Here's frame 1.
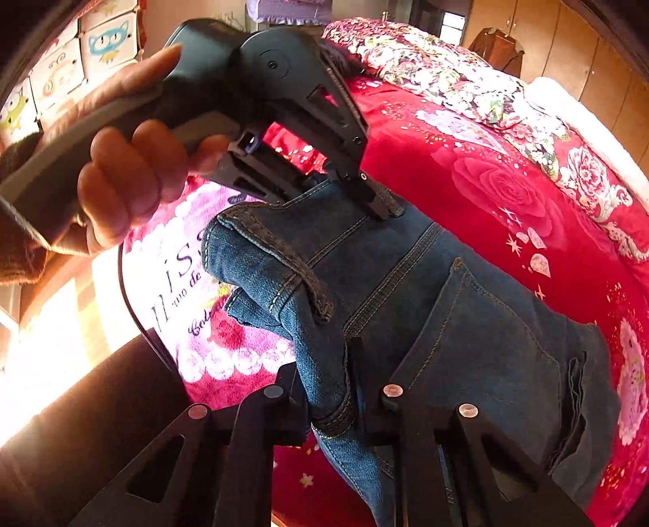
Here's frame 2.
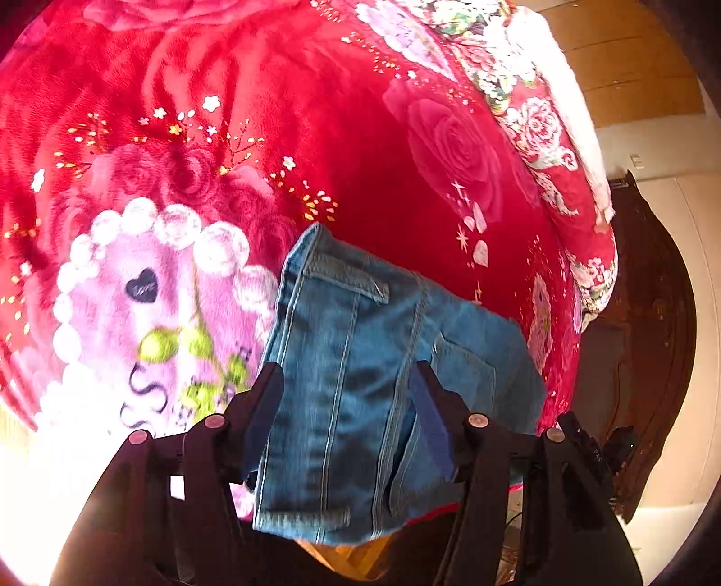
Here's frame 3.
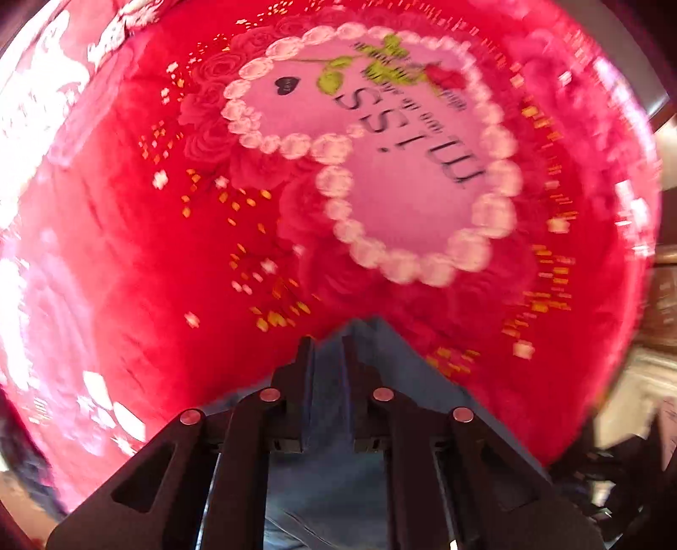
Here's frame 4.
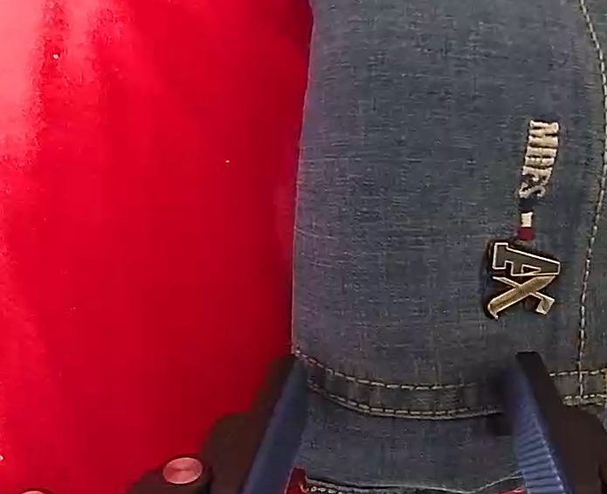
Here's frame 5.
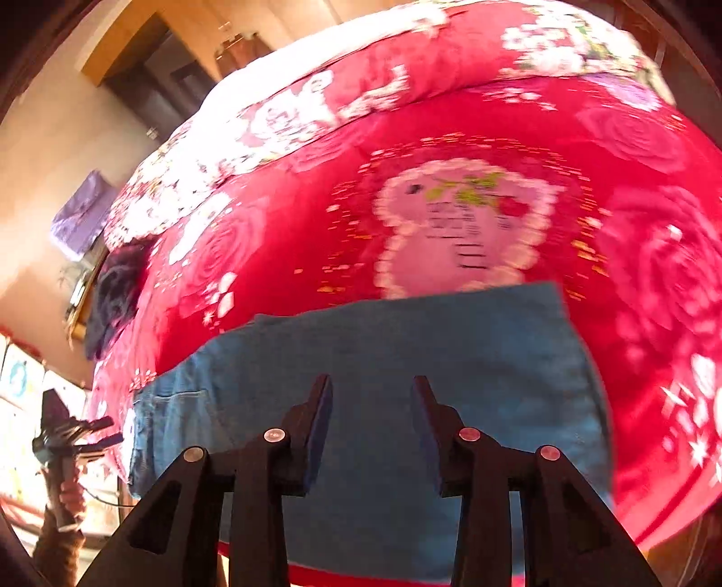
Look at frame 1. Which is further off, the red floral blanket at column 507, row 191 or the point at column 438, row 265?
red floral blanket at column 507, row 191
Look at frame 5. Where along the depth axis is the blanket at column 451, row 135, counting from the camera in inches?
13.8
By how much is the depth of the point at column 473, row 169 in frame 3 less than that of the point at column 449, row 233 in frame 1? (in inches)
1.6
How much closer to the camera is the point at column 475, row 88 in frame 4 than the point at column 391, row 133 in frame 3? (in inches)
1.6
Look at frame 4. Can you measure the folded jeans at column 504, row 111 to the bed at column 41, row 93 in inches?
5.0
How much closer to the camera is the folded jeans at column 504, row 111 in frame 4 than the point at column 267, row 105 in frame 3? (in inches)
1.7
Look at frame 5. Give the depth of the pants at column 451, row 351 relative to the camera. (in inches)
7.9
